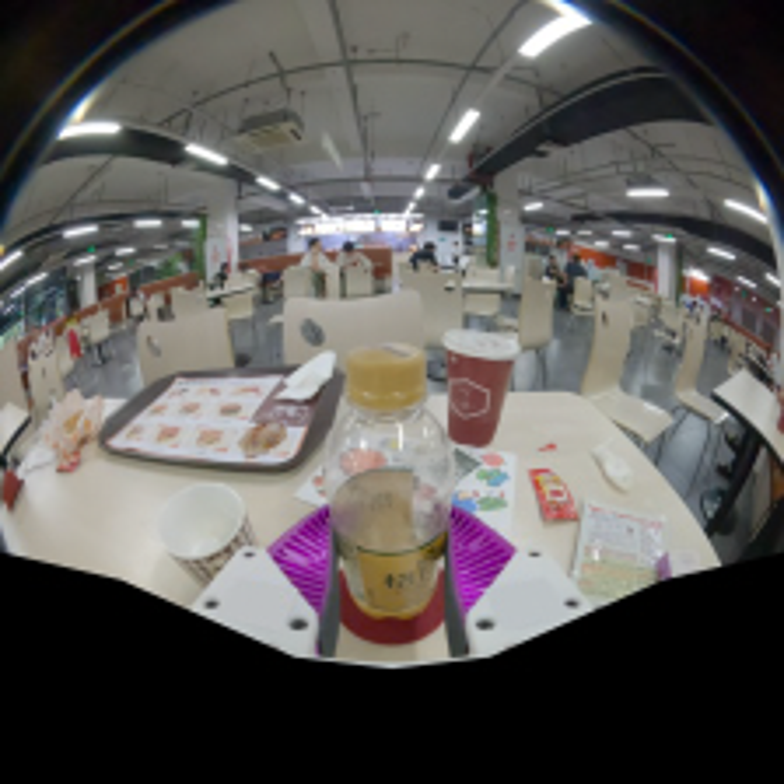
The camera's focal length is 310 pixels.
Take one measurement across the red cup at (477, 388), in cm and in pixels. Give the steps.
Physical size ~ 6.3 cm
Edge pixels: (449, 388), (505, 388)
Size in the image = 505 - 449 = 56 px
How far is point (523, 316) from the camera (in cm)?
159.2
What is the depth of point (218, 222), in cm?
550.9
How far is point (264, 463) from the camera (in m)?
0.307
